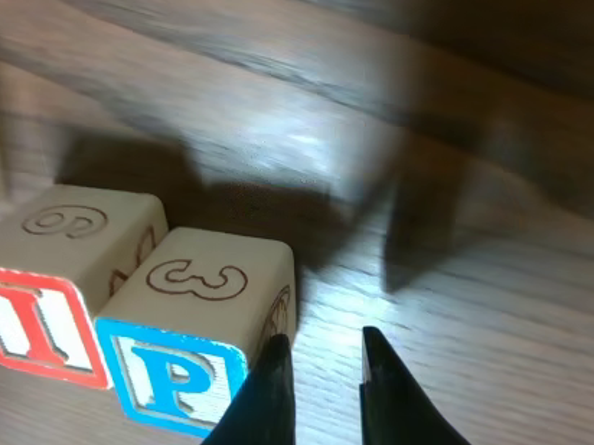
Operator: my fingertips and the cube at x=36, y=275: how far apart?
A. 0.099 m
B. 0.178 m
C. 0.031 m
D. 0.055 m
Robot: D. 0.055 m
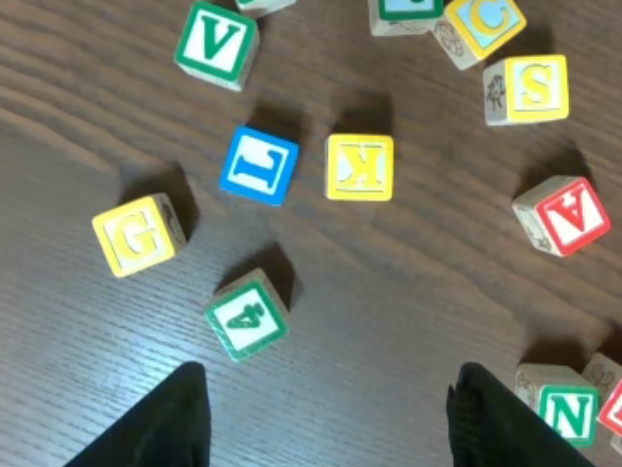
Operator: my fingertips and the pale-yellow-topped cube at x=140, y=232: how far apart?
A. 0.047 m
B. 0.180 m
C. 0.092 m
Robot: B. 0.180 m
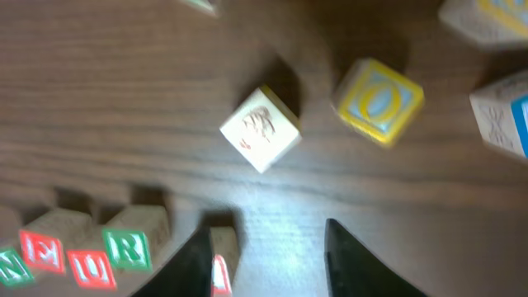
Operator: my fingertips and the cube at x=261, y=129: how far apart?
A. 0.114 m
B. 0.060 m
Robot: B. 0.060 m
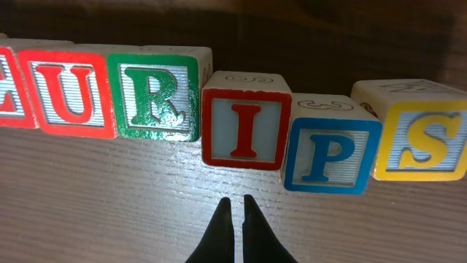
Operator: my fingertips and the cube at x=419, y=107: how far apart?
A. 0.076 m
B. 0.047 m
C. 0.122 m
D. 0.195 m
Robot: A. 0.076 m
